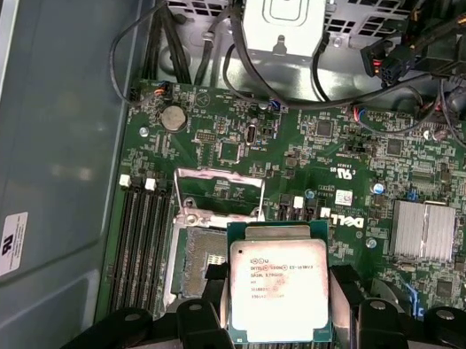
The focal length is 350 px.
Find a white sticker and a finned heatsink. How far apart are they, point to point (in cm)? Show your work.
White sticker: pixel (11, 244), depth: about 17.5 cm
Finned heatsink: pixel (425, 229), depth: about 27.1 cm
Offset across the image: about 25.6 cm
Depth offset = 27.1 - 17.5 = 9.6 cm
Distance = sqrt(offset across the image^2 + depth offset^2) = sqrt(25.6^2 + 9.6^2) = 27.3 cm
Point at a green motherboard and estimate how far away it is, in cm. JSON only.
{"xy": [329, 146], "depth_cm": 28.5}
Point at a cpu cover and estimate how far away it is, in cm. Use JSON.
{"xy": [220, 174], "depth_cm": 28.5}
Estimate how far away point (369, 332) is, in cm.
9.2
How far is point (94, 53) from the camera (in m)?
0.23
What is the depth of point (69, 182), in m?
0.22
